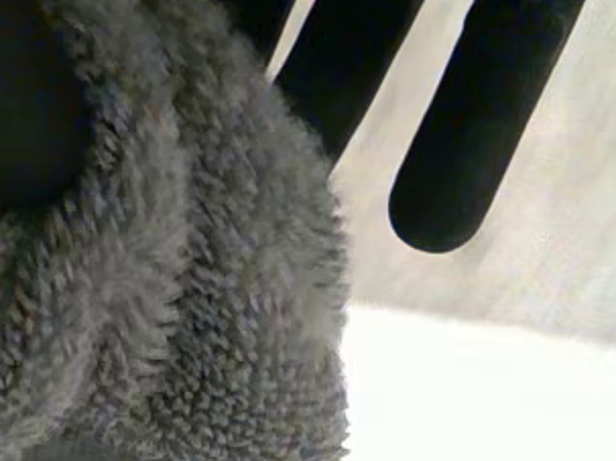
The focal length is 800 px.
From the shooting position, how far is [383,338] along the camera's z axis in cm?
56.3

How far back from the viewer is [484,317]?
632 millimetres

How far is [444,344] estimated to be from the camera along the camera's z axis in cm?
56.5

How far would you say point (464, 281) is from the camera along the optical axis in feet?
2.067

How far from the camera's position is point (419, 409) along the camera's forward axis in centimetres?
45.0

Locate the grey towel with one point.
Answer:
(135, 332)

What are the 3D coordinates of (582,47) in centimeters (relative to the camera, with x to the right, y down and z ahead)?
(18.7, -12.7, 58.4)

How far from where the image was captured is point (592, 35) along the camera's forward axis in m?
0.582

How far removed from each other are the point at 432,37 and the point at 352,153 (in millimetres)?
101

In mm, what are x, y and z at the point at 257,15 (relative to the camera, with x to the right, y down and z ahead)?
(-10, -40, 148)

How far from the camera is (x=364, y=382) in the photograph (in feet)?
1.563

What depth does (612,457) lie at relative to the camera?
425mm
